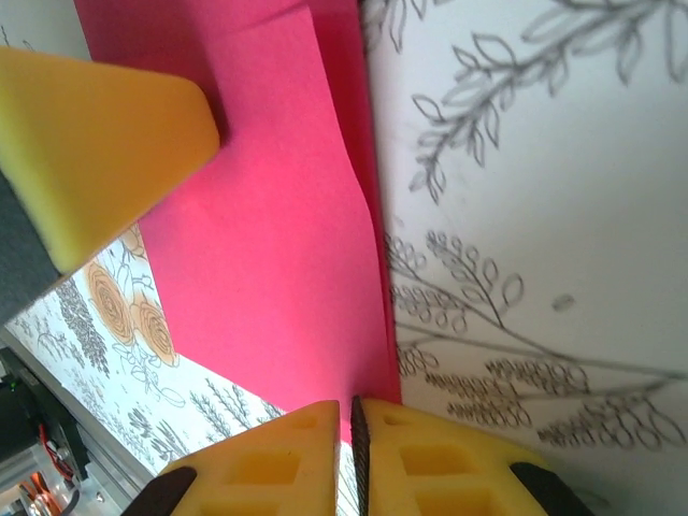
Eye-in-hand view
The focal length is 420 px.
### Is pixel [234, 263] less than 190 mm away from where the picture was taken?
yes

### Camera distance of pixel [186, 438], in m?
0.175 m

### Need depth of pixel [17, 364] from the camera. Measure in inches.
16.7 in

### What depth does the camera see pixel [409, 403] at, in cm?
8.2 cm

